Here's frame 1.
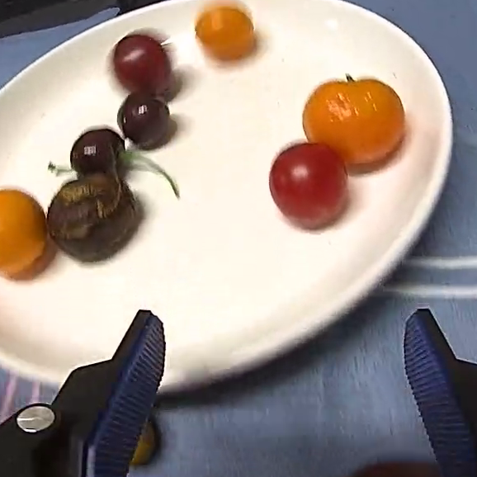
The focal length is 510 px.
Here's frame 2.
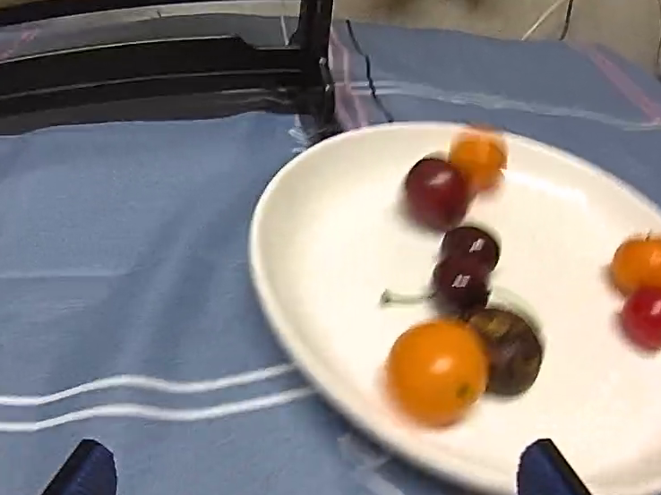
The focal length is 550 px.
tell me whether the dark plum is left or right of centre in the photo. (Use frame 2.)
right
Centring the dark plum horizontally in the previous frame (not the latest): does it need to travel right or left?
right
